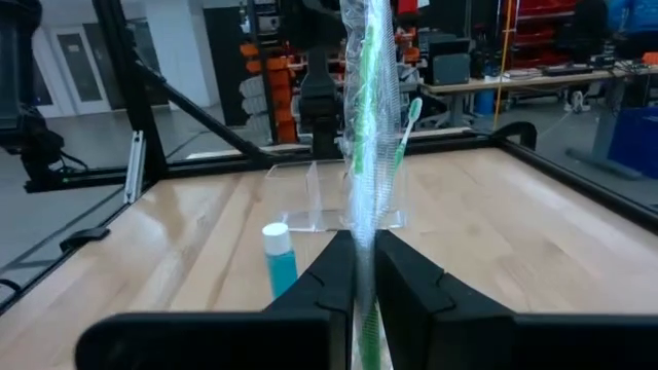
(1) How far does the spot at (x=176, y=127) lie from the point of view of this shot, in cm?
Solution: 381.2 cm from the camera.
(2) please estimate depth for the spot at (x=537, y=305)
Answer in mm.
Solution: It's 291 mm away.
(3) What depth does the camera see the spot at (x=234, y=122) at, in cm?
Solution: 372.3 cm from the camera.
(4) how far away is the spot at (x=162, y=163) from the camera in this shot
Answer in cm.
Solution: It's 68.2 cm away.
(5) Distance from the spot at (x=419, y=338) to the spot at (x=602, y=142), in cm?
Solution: Just about 325.8 cm.
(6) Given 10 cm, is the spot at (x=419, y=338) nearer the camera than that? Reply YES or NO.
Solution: YES
